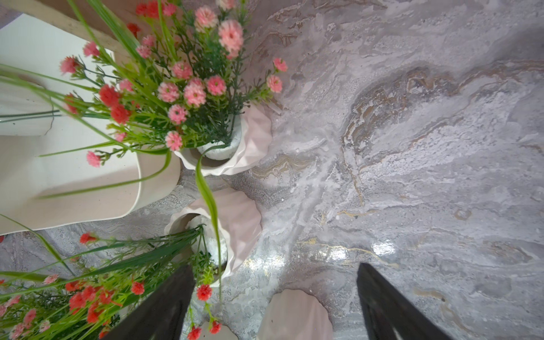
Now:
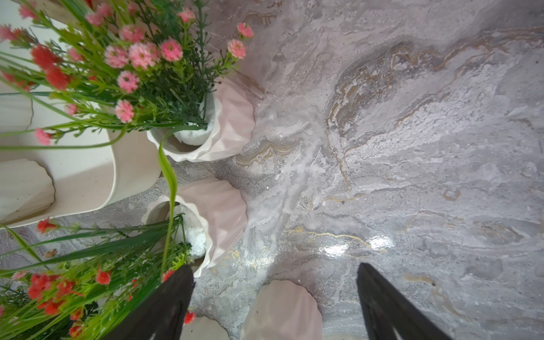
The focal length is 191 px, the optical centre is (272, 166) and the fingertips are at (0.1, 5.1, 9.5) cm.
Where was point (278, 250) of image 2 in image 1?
[291, 260]
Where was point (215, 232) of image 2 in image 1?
[235, 244]
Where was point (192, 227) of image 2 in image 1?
[212, 237]
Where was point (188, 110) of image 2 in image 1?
[218, 131]
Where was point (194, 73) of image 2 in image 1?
[229, 100]
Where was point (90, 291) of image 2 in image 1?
[125, 300]
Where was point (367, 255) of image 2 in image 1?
[379, 269]
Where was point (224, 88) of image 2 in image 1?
[249, 108]
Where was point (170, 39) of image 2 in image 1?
[214, 75]
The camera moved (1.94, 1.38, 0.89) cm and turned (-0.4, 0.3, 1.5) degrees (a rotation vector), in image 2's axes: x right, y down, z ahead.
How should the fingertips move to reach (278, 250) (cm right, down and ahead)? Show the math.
In image 1: (291, 260)
Lens distortion: small
With the camera's turn undone = (291, 260) rotated by (0.4, -0.3, -1.5) degrees = (292, 258)
Shift in x = 292 - 278 = 14 px
Pixels from centre = 292 - 272 = 20 px
Depth = (focal length * move right - pixels from centre * move ahead) / shift = (191 * 1.94 - 20 * 0.89) / 14 = (370.54 - 17.8) / 14 = 352.74 / 14 = 25.2 cm
Right of the camera ~ 0.9 cm
Down from the camera ~ 10.3 cm
Offset = (right, down, depth) - fingertips = (0.9, 10.3, 25.2) - (0.1, 5.1, 9.5) = (0.8, 5.2, 15.7) cm
Between the fingers? no
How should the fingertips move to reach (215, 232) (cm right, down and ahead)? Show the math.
In image 1: (235, 244)
Lens distortion: small
With the camera's turn undone = (235, 244) rotated by (0.4, -0.3, -1.5) degrees = (236, 243)
Shift in x = 236 - 215 = 21 px
Pixels from centre = 236 - 272 = -36 px
Depth = (focal length * move right - pixels from centre * move ahead) / shift = (191 * 1.94 - (-36) * 0.89) / 21 = (370.54 - (-32.04)) / 21 = 402.58 / 21 = 19.2 cm
Right of the camera ~ -5.7 cm
Down from the camera ~ 6.2 cm
Offset = (right, down, depth) - fingertips = (-5.7, 6.2, 19.2) - (0.1, 5.1, 9.5) = (-5.8, 1.1, 9.7) cm
Between the fingers? no
